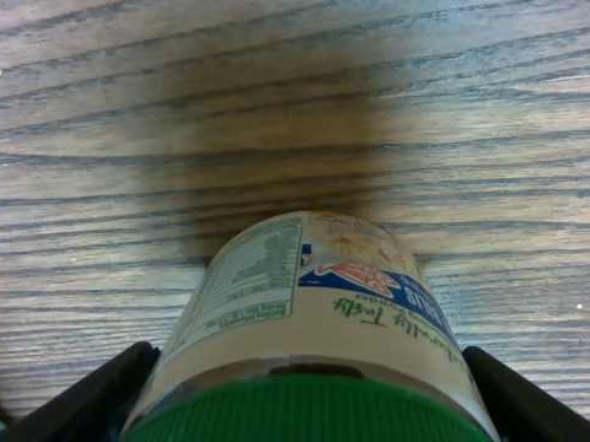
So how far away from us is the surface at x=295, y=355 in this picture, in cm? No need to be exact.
Estimated at 6 cm.
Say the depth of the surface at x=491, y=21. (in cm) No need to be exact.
The surface at x=491, y=21 sits about 9 cm away.
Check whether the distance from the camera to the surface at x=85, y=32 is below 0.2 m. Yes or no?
Yes
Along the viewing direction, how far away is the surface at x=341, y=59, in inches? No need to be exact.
Depth: 4 in.
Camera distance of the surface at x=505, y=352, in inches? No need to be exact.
That's 5 in.
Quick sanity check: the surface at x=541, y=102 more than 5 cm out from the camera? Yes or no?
Yes
